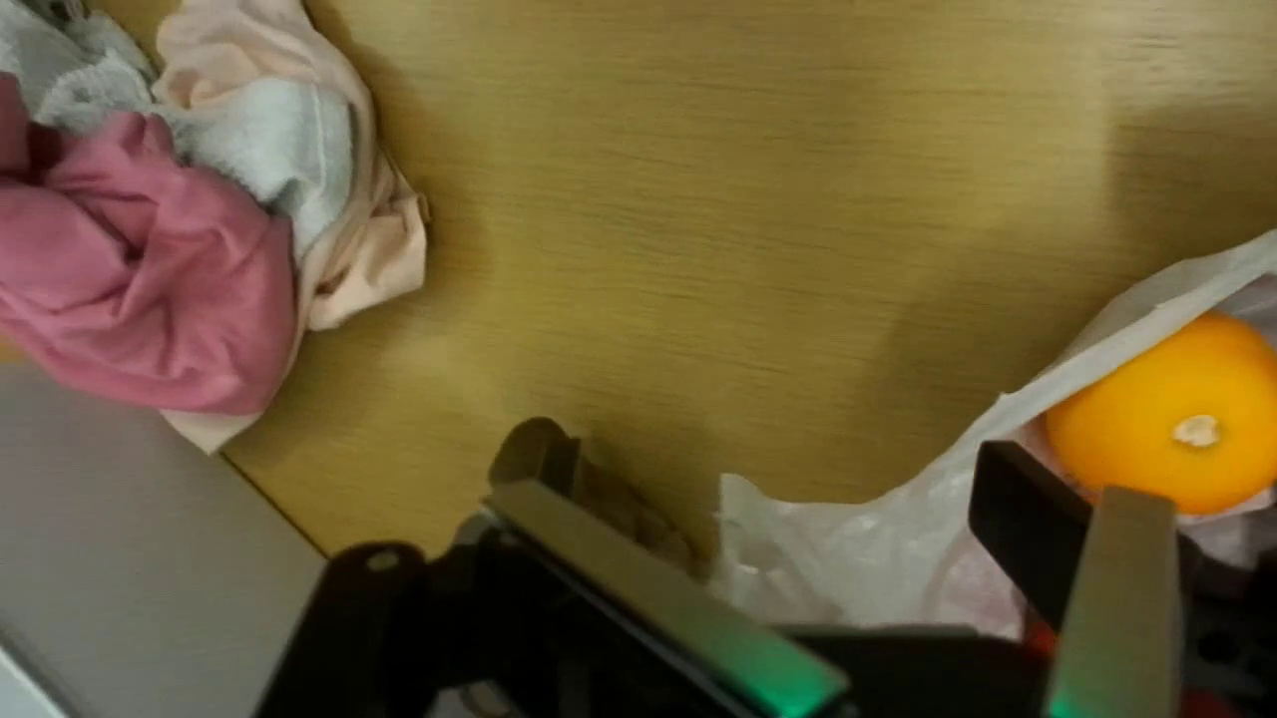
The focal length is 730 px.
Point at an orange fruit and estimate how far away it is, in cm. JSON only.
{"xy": [1163, 432], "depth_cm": 24.6}
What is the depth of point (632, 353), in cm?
36.1
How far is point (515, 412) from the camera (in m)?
0.39
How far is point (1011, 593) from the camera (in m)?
0.30
